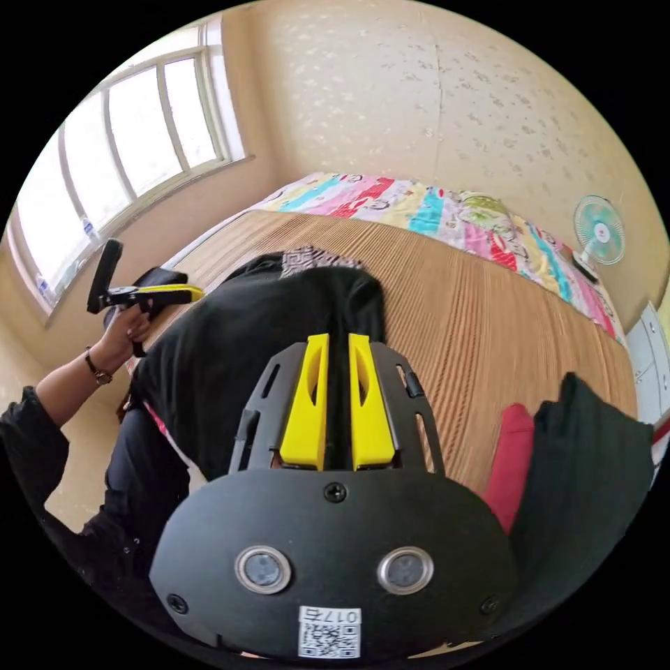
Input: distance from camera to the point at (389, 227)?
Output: 58.6 cm
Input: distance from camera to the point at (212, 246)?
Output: 64.7 cm
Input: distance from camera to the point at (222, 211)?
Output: 106.4 cm
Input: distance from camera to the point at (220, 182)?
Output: 94.6 cm
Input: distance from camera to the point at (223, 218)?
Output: 110.1 cm
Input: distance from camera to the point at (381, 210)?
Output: 67.8 cm
